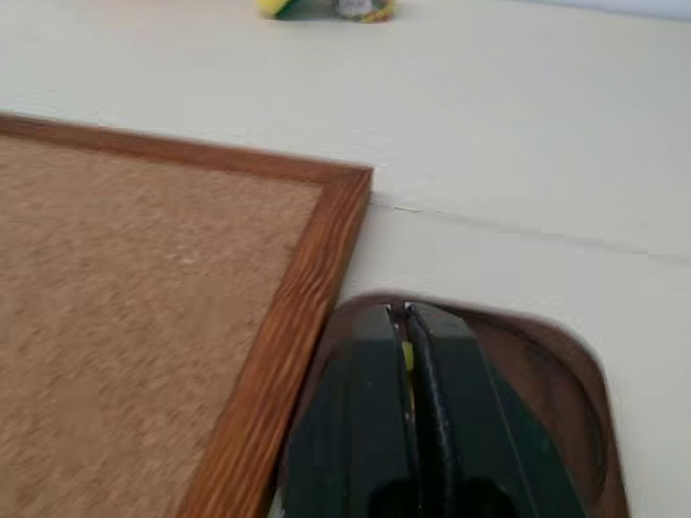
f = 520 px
Depth of the tray at 575,407 from the viewer? (Unit: centimetres) Return JSON.
=> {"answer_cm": 15.0}
Depth to the point at 63,360, please. (Unit: centimetres) Return JSON.
=> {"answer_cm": 15.1}
What's the distance from my viewpoint to the point at 481,257? (Unit: centimetres) Return JSON.
=> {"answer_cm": 21.4}
What's the camera depth reading for the point at 321,233? (Unit: centimetres) Return JSON.
=> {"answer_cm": 20.3}
depth of the point at 123,347
(Unit: centimetres) Return JSON.
=> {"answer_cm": 15.6}
How do the point at 86,207 and the point at 653,489 compare, which is closer to the camera? Return JSON.
=> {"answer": "point at 653,489"}
What distance is the point at 376,377 from the camera at? (Unit: centimetres) Return JSON.
=> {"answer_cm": 6.8}
